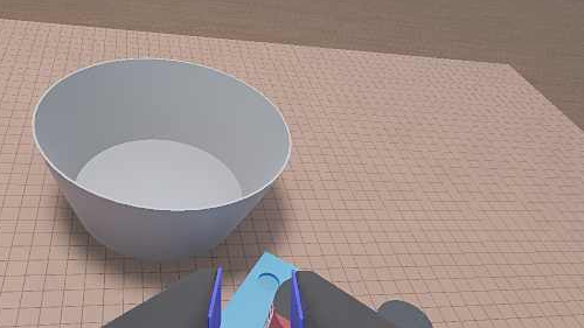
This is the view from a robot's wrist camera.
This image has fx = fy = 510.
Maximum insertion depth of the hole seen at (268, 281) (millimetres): 3
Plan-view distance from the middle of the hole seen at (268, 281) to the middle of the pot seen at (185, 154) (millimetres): 117
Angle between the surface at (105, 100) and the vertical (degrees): 18
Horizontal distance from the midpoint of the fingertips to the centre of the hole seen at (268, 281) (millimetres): 134
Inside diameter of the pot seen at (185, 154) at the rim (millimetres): 174
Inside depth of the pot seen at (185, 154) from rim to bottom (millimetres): 67
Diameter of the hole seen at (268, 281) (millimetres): 15
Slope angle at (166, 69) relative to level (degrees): 75
